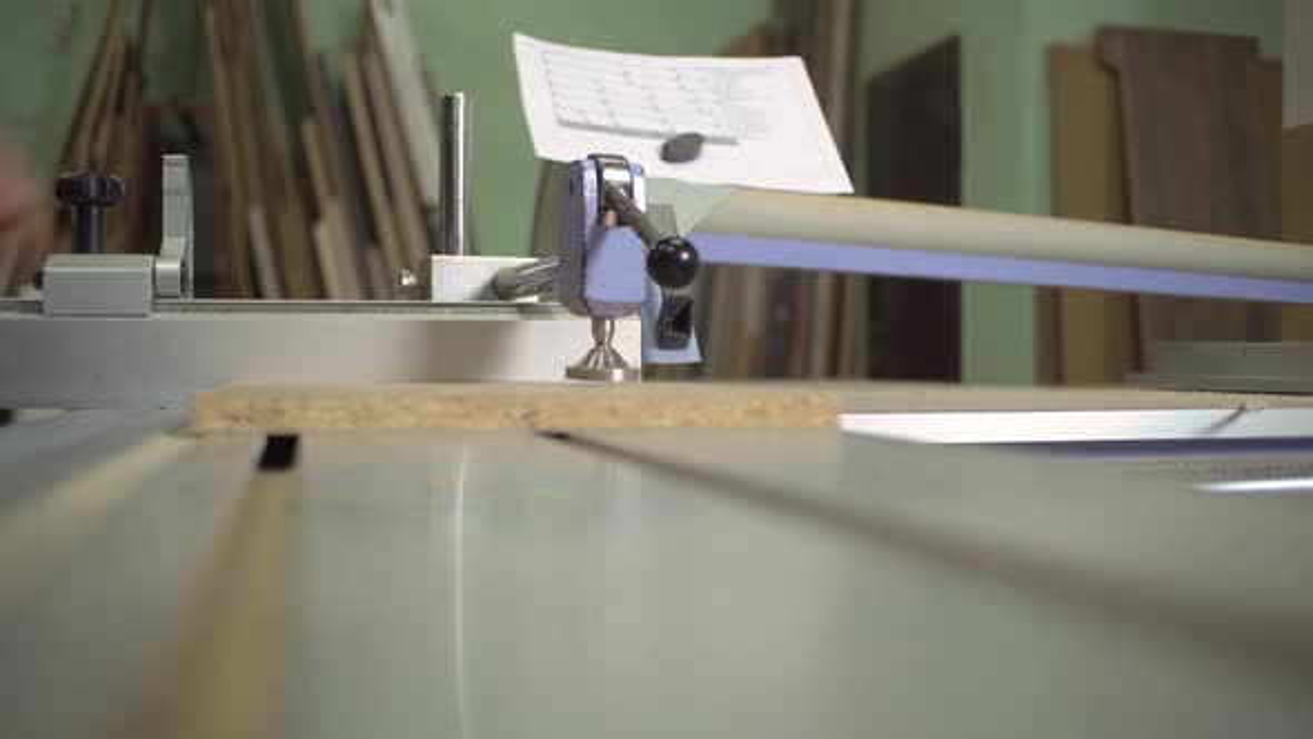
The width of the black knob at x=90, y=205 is 4.9 cm.
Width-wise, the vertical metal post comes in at 2.2 cm.
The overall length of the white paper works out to 30.6 cm.
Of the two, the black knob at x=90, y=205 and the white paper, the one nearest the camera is the black knob.
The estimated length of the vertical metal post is 14.1 cm.
